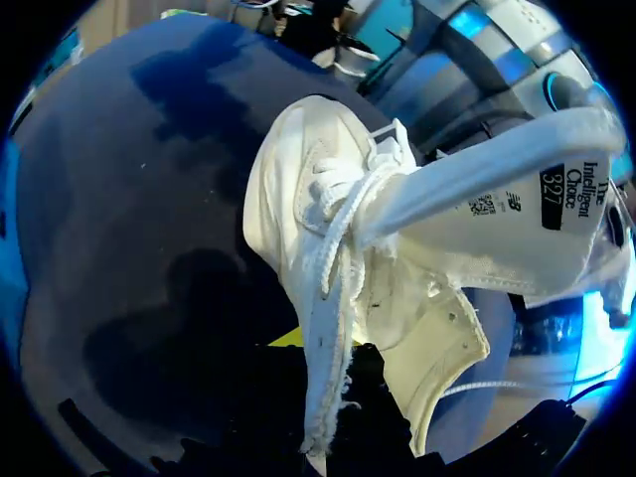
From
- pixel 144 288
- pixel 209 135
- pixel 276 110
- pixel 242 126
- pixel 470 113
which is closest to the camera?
pixel 144 288

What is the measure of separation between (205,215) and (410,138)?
2.385ft

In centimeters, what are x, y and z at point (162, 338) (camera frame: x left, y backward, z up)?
(13.9, -13.9, -8.6)

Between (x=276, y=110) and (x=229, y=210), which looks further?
(x=276, y=110)

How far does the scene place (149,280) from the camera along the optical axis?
0.147 meters

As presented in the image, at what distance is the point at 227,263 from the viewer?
18.3 cm

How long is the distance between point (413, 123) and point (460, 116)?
176 mm

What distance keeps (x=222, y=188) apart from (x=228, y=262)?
7.8 centimetres

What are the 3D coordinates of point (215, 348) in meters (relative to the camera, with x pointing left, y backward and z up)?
(0.091, -0.157, -0.095)

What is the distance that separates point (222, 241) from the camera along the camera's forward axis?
18.6 centimetres

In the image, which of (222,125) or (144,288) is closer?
(144,288)

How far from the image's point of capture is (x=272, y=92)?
0.262m

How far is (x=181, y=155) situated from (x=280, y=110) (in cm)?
15.4

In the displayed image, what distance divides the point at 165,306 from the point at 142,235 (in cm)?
7.3

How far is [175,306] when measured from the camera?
0.152 meters

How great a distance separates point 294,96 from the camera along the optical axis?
0.276 metres

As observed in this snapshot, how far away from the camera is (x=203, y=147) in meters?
0.199

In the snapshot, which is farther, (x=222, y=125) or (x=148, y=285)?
(x=222, y=125)

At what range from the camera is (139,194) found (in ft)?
0.519

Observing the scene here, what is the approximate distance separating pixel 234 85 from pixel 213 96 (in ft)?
0.144

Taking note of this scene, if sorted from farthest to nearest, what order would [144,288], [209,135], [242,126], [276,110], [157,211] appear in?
[276,110] → [242,126] → [209,135] → [157,211] → [144,288]

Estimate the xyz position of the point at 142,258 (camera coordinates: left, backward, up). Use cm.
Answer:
(16.4, -14.8, -1.5)

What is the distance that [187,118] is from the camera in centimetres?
19.8
